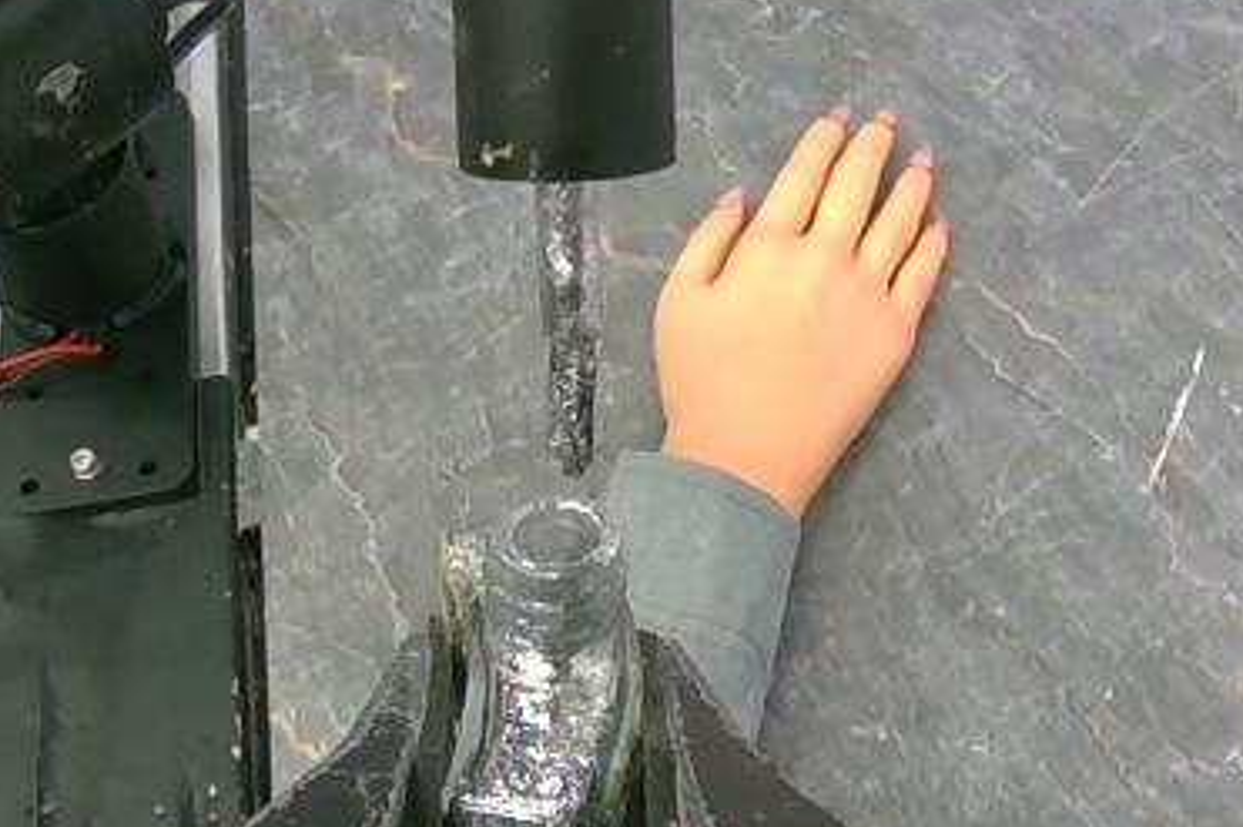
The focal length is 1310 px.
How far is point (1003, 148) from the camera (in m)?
0.514
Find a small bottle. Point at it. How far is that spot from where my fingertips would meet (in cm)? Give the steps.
Where the fingertips would meet: pixel (556, 674), depth: about 14.9 cm
Small bottle: pixel (537, 791), depth: about 10.9 cm
Ahead = object depth - fingertip depth = 10.9 - 14.9 = -4.0 cm
Right of the fingertips: about -0.1 cm
Down from the fingertips: about 0.4 cm
Straight-line distance = sqrt(ahead^2 + right^2 + down^2) = sqrt((-4.0)^2 + (-0.1)^2 + 0.4^2) = 4.0 cm
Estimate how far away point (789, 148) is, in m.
0.520
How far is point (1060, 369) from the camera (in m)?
0.457
